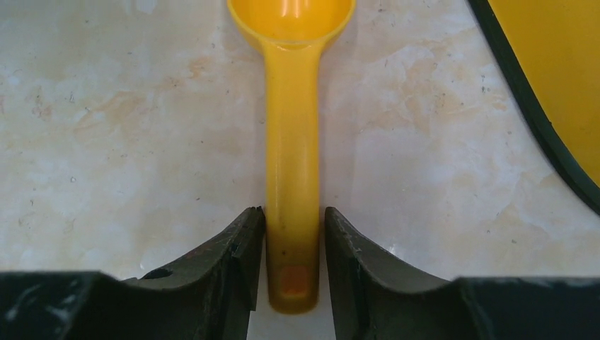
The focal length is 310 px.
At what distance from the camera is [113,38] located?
0.582ft

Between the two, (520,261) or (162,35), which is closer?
(520,261)

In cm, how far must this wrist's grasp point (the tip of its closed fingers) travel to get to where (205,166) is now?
5.2

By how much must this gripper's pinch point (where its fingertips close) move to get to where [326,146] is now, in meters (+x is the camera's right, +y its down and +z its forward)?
(0.018, -0.034, 0.011)

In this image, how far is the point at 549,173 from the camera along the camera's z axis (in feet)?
0.508

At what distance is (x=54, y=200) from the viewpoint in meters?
0.157

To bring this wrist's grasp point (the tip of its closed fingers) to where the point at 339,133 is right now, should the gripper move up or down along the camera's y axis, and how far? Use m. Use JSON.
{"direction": "up", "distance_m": 0.041}

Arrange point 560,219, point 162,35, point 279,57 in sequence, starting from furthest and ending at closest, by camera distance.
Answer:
point 162,35 → point 560,219 → point 279,57

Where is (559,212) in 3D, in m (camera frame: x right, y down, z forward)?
(0.129, 0.020, 0.150)

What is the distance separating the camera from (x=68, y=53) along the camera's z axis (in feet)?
0.577

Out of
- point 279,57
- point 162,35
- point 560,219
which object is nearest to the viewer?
point 279,57

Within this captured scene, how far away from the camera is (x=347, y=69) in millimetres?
170

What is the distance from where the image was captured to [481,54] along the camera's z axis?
170 mm

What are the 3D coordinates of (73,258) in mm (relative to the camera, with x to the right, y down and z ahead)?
(-113, 43, 150)

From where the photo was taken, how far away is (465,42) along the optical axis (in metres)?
0.172

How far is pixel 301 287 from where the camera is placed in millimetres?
132

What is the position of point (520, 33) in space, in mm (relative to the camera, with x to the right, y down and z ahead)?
(117, -73, 160)

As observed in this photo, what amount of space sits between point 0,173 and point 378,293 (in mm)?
204

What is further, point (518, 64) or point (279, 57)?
point (518, 64)

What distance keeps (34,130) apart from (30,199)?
0.038 meters

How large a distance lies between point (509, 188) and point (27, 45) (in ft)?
0.915

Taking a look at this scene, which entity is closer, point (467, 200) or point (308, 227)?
point (308, 227)

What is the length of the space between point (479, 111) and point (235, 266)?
0.149m

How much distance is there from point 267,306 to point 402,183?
89mm

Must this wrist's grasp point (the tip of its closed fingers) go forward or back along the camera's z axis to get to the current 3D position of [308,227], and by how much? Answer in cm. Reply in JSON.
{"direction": "back", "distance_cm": 1.9}

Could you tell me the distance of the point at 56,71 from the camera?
174mm
